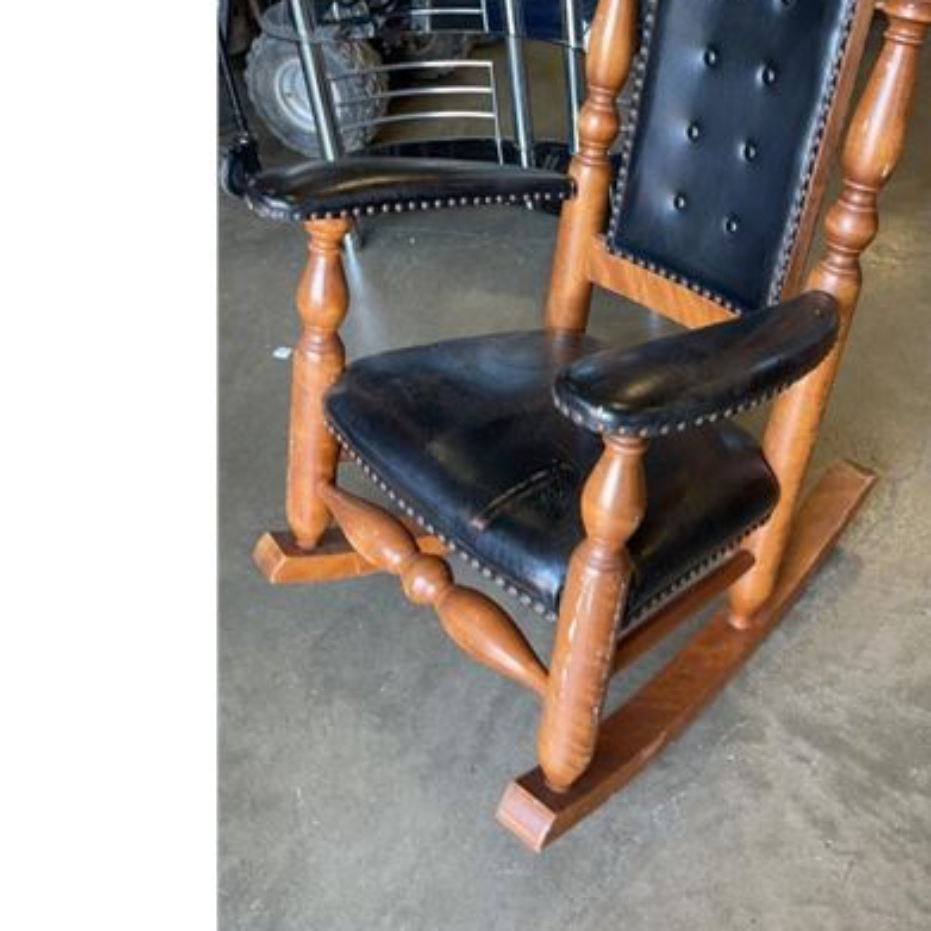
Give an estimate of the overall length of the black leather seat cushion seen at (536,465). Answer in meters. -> 0.50
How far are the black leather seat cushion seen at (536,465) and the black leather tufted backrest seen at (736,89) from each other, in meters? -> 0.52
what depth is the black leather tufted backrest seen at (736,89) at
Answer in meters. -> 1.56
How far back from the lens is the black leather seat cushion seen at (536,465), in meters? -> 1.45
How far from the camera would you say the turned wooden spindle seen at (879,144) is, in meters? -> 1.42
